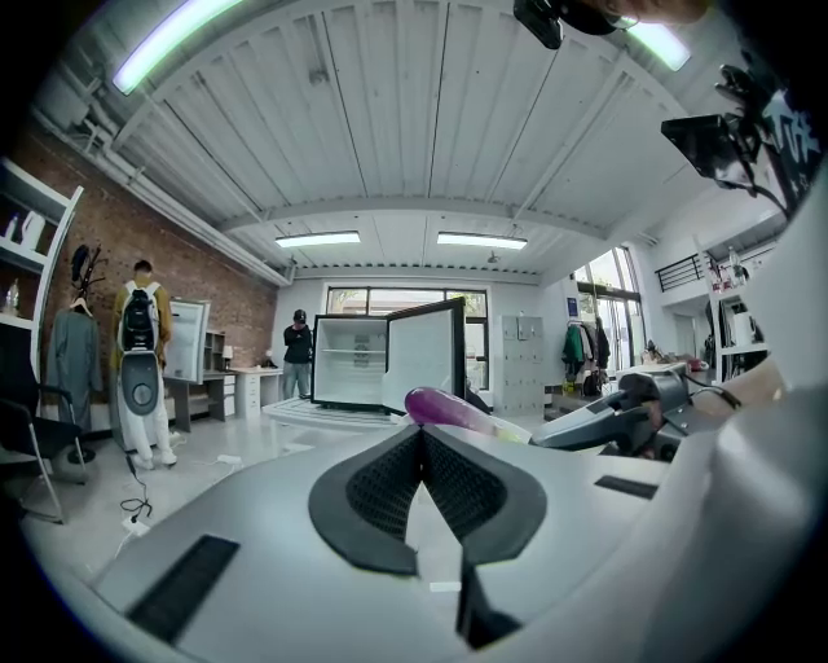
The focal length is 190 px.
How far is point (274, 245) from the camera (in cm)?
291.3
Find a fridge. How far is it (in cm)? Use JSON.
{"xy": [369, 360], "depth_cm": 116.3}
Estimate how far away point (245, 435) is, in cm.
175.7
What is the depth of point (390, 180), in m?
1.824
